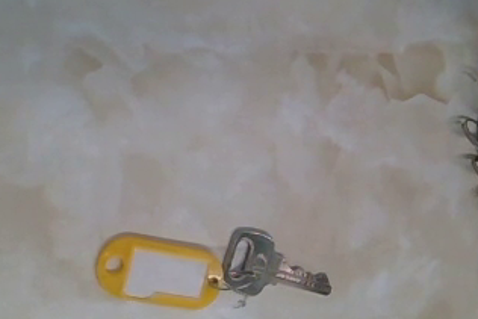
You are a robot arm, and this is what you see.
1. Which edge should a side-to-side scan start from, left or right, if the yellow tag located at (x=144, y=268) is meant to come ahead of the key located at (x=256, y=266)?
left
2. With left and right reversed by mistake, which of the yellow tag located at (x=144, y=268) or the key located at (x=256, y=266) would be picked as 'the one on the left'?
the key
